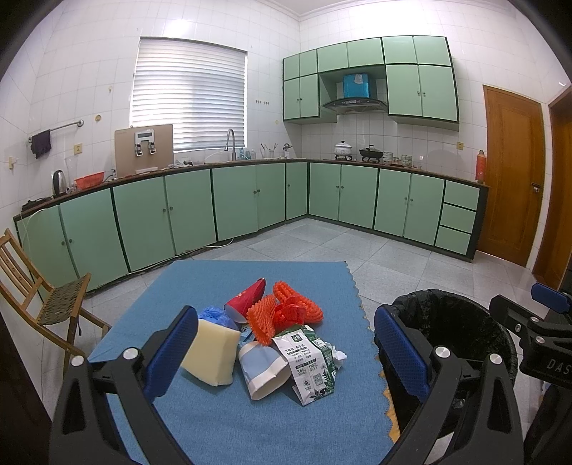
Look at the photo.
Looking at this photo, is the paper cup at (x=263, y=368) or the point at (x=434, y=327) farther from where the picture was taken? Format: JSON

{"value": "point at (x=434, y=327)"}

Is the milk carton at (x=309, y=361) less than 40 cm out from the lens? Format: JSON

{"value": true}

Range to the yellow sponge at (x=211, y=356)? Use cm. Format: JSON

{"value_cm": 26.8}

what is distance of the blue-clothed bench at (x=222, y=422) to the camera
Use cm. Format: JSON

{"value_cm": 21.2}

Figure out whether the point at (x=232, y=383) or the point at (x=267, y=229) is nearer the camera. Format: JSON

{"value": "point at (x=232, y=383)"}

How far away from the viewer does the point at (x=158, y=136) sit? Use cm. Format: JSON

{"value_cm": 143.0}

